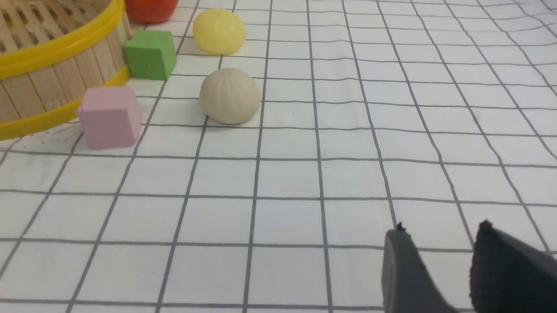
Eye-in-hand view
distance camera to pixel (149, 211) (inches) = 11
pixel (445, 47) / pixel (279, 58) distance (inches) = 8
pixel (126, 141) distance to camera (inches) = 12
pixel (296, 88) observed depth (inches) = 15
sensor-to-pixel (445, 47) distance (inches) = 18
